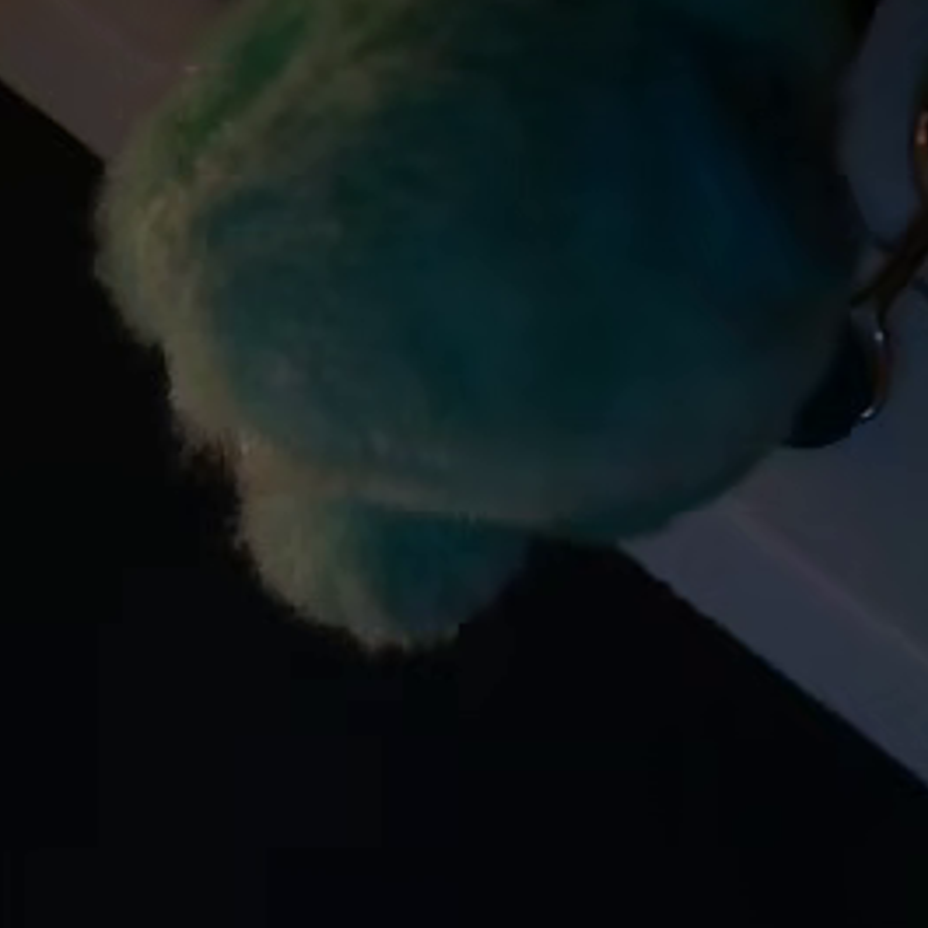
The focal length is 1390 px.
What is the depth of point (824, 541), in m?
0.21
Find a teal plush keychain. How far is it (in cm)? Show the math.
Location: (478, 239)
Edge pixels: (197, 64), (838, 78)
Size in the image = √((838 − 197)² + (78 − 64)²) = 641 px
Real size ≈ 3.1 cm
Depth = focal length × real size / size in the image = 1390 × 3.1 / 641 = 6.7 cm
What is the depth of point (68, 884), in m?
0.25
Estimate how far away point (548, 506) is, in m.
0.07
